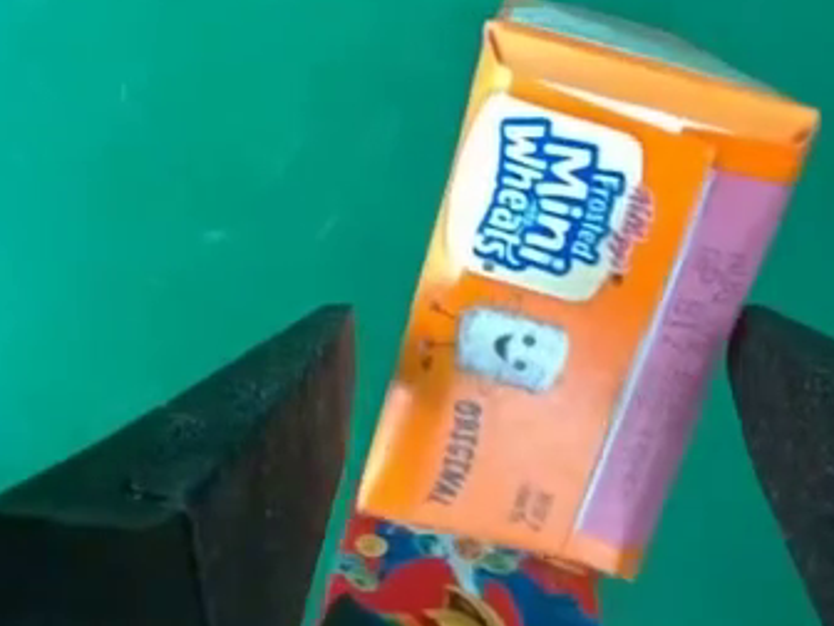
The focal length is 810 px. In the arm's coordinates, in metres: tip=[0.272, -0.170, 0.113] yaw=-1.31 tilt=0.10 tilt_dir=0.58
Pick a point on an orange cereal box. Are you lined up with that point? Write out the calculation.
Orange cereal box: at (589, 304)
Spot straight below the gripper: (545, 339)
Offset right in the image ~ 0.004 m
Offset up in the image ~ 0.008 m
Image right, in the arm's axes = (cos(yaw), sin(yaw)) = (cos(-1.31), sin(-1.31)) = (0.258, -0.966)
Image up, in the arm's axes = (-sin(yaw), cos(yaw)) = (0.966, 0.258)
Move = offset right * image right + offset up * image up = 0.004 * (0.258, -0.966) + 0.008 * (0.966, 0.258) = (0.009, -0.002) m
Target = tip + move = (0.272, -0.170) + (0.009, -0.002) = (0.281, -0.172) m
Distance to move = sqrt(0.009**2 + (-0.002)**2) = 0.009 m
Lined up (within 0.02 m)? 0.009 < 0.02, so yes
